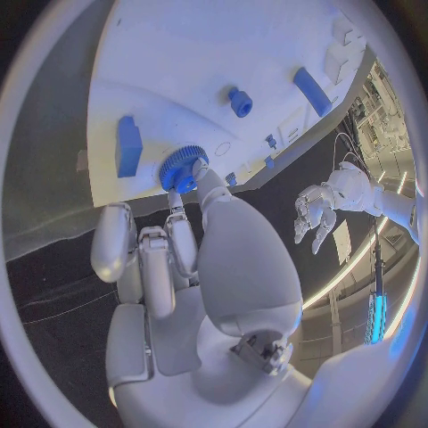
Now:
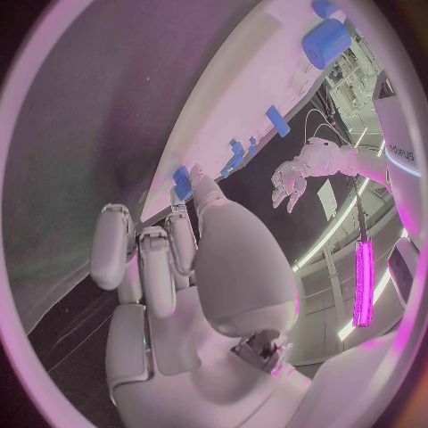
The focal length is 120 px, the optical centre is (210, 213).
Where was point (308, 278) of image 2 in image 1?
[309, 322]
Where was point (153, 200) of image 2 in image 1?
[104, 173]
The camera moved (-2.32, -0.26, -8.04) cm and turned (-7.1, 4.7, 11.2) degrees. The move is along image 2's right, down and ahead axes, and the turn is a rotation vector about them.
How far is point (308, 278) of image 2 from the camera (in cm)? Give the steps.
Match in image 1: (309, 322)
Lens distortion: too large to triangulate
Depth ~ 196.0 cm
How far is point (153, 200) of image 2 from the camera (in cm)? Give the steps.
Match in image 1: (104, 173)
Lens distortion: too large to triangulate
Depth ~ 14.2 cm
